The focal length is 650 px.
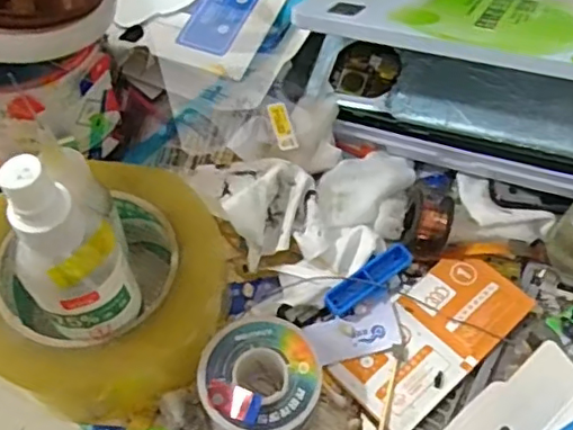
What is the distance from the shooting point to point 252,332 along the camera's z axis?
0.971 ft

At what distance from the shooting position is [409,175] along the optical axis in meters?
0.364

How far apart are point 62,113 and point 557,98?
0.249 m

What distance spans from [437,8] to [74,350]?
246 mm

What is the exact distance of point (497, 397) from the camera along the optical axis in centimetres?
28.6

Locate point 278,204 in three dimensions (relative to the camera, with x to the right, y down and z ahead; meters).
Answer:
(-0.004, -0.006, 0.342)

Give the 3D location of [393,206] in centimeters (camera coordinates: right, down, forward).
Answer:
(5.8, -0.5, 35.1)

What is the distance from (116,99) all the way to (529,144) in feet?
0.720

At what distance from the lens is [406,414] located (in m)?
0.298

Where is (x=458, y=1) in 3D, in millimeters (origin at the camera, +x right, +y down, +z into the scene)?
(94, -117, 356)

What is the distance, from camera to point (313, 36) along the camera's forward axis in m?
0.380

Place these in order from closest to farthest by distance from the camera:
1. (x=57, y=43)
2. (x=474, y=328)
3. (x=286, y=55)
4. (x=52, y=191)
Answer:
(x=52, y=191), (x=57, y=43), (x=474, y=328), (x=286, y=55)

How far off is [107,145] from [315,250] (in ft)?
0.428

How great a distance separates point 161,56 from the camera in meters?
0.362

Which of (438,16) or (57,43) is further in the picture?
(438,16)

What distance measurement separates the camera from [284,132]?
0.347 meters

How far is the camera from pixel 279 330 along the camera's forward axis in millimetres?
298

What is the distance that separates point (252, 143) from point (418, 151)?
0.093 meters

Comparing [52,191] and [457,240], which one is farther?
[457,240]

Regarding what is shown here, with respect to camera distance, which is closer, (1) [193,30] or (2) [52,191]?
(2) [52,191]

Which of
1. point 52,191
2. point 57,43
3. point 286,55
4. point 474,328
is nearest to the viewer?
point 52,191

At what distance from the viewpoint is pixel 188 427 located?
0.296 meters

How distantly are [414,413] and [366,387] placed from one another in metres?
0.025
